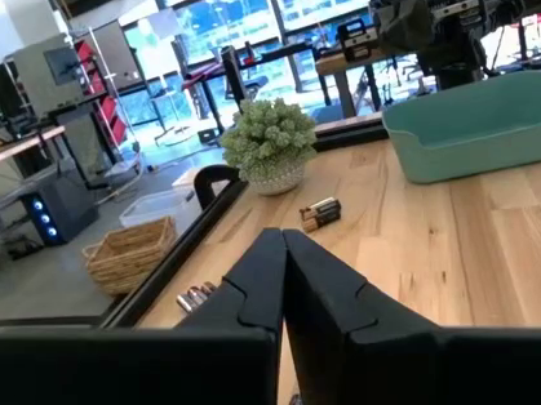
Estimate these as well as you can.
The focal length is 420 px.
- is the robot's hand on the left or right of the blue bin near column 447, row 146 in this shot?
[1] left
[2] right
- [1] left
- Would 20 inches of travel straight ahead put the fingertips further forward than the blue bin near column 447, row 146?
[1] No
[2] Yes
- [2] Yes
